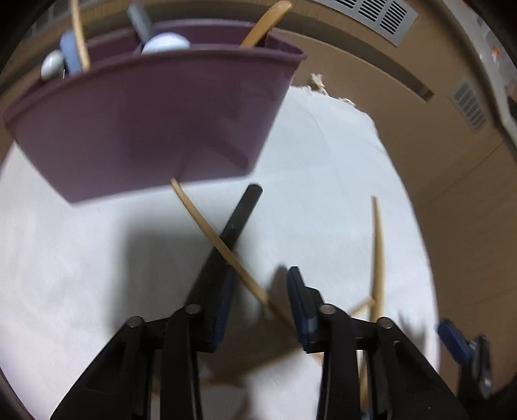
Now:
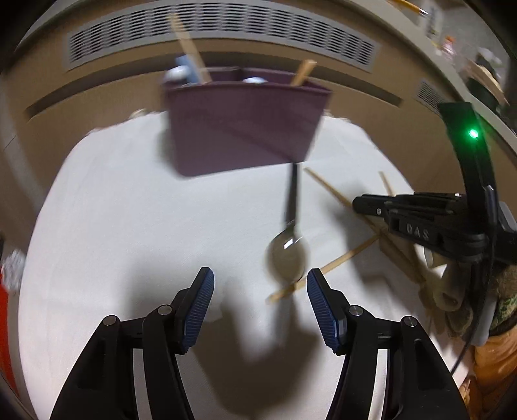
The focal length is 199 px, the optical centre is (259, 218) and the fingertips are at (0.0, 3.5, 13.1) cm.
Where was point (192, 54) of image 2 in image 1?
[78, 29]
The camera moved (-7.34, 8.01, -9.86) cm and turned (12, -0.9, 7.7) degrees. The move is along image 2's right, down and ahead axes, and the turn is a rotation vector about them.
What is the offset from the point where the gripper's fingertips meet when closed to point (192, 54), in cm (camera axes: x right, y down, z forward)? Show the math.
Same point in image 1: (78, 29)
Lens distortion: too large to triangulate
Estimated depth ≈ 16.3 cm
Right of the camera ≈ -7.8 cm
Down from the camera ≈ -19.0 cm
From the fingertips = (right, down, depth) - fingertips = (-7.8, -19.0, 16.3) - (0.0, 3.5, 13.1) = (-7.8, -22.5, 3.2) cm
Between the fingers? no
